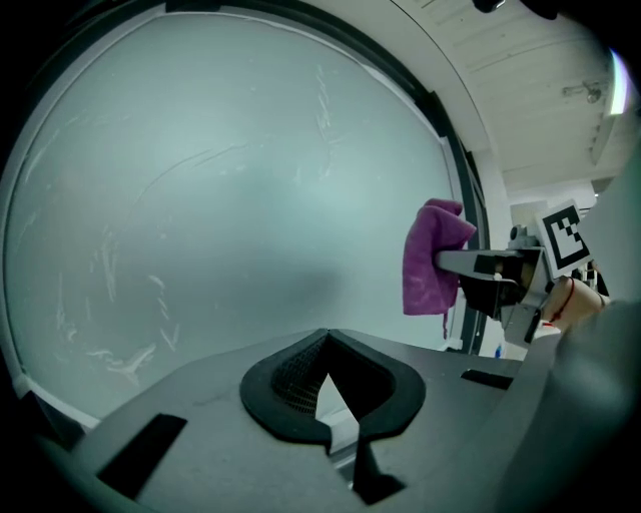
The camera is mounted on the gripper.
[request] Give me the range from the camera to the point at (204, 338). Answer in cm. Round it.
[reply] 16cm
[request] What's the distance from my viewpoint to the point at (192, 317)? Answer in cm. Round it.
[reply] 16cm
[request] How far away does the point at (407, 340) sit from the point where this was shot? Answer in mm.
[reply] 388mm
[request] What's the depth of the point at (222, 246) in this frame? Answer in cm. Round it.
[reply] 18cm
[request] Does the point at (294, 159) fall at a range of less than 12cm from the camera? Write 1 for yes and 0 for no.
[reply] 0
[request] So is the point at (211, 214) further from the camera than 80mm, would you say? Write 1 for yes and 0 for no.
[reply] 1
